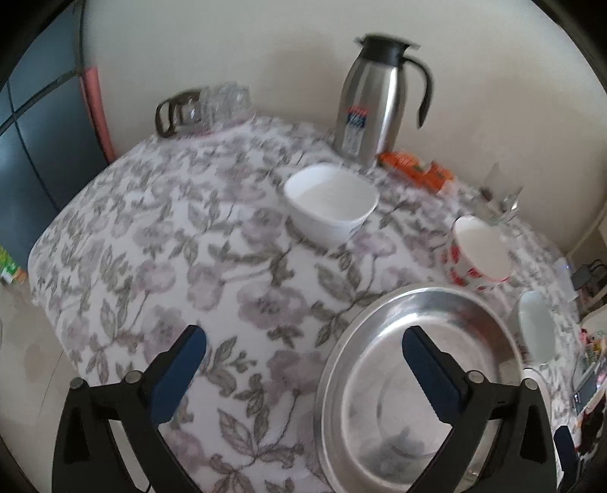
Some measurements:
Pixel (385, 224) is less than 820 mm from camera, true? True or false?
true
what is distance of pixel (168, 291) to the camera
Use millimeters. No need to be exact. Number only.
250
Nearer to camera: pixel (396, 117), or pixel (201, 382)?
pixel (201, 382)
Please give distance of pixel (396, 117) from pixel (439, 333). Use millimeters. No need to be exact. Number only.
376
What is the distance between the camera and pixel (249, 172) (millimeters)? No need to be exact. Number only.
389
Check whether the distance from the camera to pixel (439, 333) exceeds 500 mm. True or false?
false
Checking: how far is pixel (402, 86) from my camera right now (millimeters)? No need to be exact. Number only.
306
